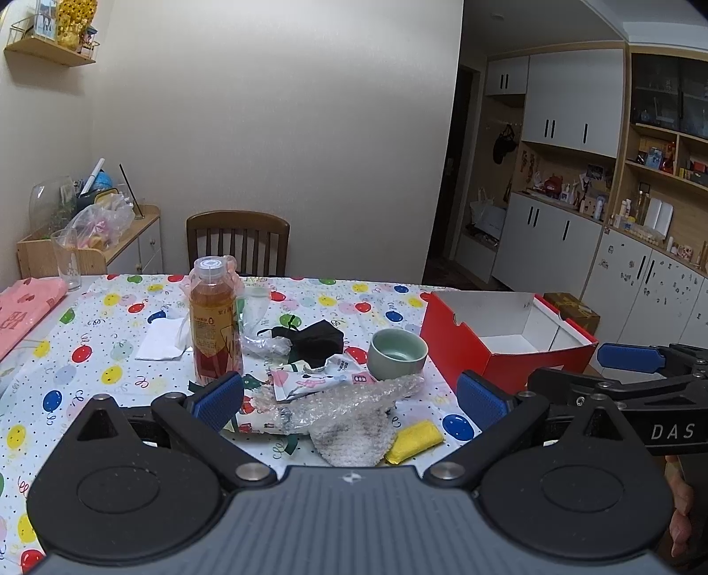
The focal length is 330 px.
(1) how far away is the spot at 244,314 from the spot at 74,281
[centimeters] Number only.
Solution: 49.5
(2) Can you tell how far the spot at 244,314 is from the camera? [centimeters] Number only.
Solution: 56.1
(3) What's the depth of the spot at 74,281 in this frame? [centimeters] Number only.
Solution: 59.9
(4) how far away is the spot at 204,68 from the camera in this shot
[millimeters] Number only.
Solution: 1006
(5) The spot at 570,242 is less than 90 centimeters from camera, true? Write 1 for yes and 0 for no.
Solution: 0
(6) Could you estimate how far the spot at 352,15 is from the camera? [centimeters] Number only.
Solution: 104.3
